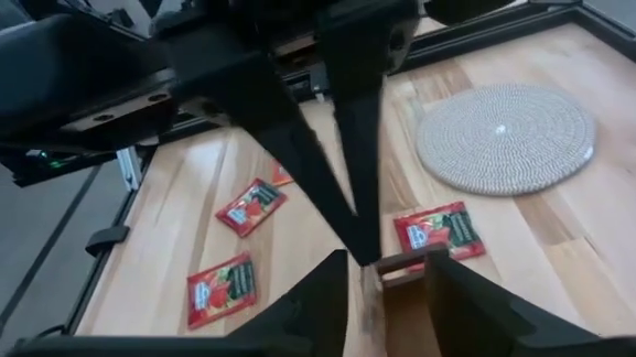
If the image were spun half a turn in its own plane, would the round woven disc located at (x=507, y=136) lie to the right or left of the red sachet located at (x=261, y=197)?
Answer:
left
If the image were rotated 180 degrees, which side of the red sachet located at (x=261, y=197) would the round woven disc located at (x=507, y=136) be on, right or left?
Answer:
left
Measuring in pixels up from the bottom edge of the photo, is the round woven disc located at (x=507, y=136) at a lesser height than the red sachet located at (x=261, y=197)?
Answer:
no
